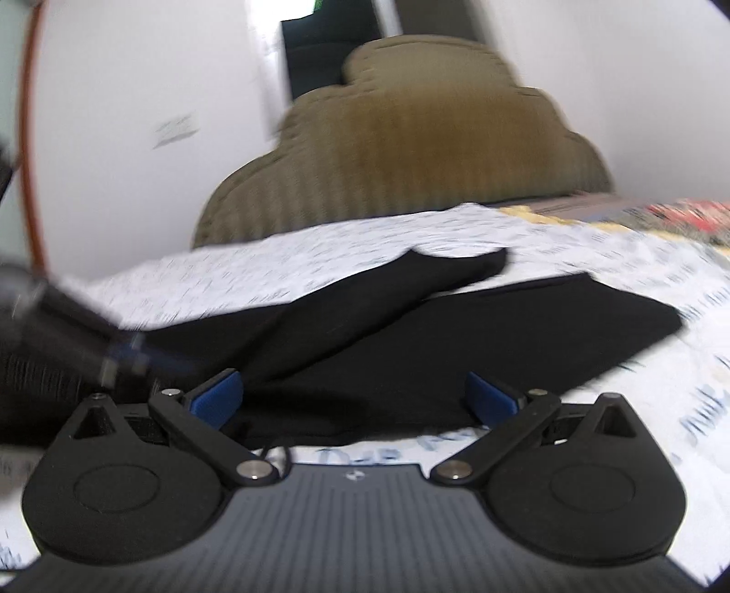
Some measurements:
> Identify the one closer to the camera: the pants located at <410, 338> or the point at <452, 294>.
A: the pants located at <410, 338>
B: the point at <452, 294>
A: the pants located at <410, 338>
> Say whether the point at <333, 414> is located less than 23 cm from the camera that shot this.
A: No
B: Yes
B: Yes
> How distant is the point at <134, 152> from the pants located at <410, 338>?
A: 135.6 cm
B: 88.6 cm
A: 135.6 cm
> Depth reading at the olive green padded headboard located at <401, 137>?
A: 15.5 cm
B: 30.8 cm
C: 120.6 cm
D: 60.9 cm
C: 120.6 cm
